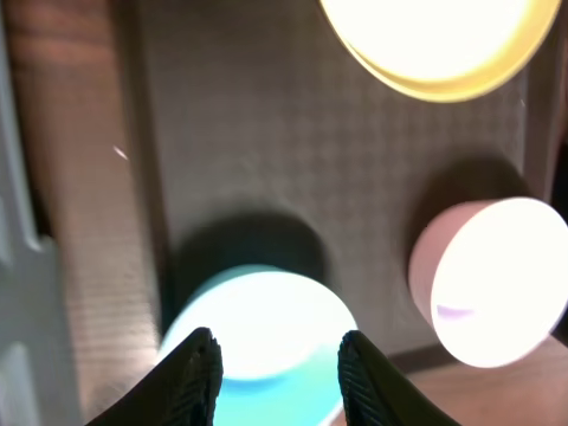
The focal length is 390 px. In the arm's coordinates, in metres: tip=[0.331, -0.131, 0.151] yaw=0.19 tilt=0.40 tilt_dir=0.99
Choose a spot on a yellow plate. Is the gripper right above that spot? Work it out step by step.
Yellow plate: pixel (443, 47)
Going straight down, the gripper lands at: (205, 225)
Offset right in the picture ≈ 0.160 m
Offset up in the picture ≈ 0.118 m
Picture right, in the arm's axes = (cos(yaw), sin(yaw)) = (cos(0.19), sin(0.19)) = (0.982, 0.189)
Picture up, in the arm's axes = (-sin(yaw), cos(yaw)) = (-0.189, 0.982)
Move = offset right × picture right + offset up × picture up = 0.160 × (0.982, 0.189) + 0.118 × (-0.189, 0.982) = (0.135, 0.146) m
New position = tip + move = (0.331, -0.131) + (0.135, 0.146) = (0.466, 0.015) m
Distance to move = √(0.135² + 0.146²) = 0.199 m
Lined up (within 0.02 m)? 0.199 ≥ 0.02, so no
